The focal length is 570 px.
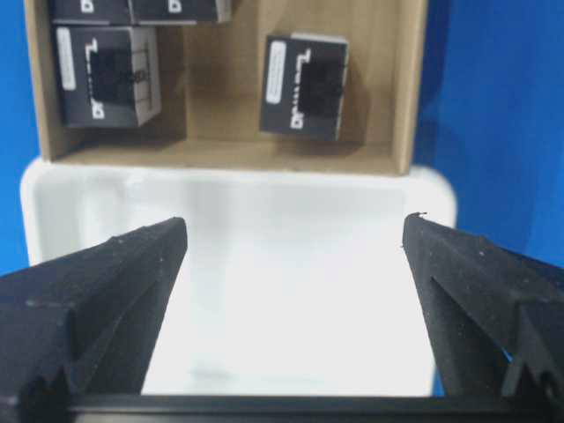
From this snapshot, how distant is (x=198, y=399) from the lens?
7.5 centimetres

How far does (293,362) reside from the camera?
0.46 meters

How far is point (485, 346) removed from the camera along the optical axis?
0.12m

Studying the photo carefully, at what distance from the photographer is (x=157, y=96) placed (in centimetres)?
38.5

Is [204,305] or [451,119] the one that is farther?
[204,305]

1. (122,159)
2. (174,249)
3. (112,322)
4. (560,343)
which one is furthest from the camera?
(122,159)

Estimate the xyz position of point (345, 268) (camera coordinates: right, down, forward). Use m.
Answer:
(0.050, 0.036, 0.428)

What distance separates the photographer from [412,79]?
31.2 centimetres

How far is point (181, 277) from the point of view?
43.9 cm

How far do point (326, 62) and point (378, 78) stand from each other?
6.8 cm

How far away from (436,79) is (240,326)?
234 millimetres

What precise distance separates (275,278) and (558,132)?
0.732 feet

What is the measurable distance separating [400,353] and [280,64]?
242 mm

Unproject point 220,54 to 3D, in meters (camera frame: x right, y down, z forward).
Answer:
(-0.038, -0.110, 0.381)

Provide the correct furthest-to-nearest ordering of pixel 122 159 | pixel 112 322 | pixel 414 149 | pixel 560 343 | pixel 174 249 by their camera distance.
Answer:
pixel 414 149 > pixel 122 159 > pixel 174 249 > pixel 112 322 > pixel 560 343

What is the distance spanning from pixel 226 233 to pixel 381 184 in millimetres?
118

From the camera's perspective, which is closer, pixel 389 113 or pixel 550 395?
pixel 550 395

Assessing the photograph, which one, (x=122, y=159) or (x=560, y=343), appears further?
(x=122, y=159)

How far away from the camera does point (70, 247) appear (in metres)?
0.43

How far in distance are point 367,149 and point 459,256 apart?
276 millimetres

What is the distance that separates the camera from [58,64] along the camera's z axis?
34.0 cm

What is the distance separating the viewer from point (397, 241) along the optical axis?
16.46 inches

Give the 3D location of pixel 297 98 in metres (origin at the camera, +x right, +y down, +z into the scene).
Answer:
(0.011, -0.071, 0.333)
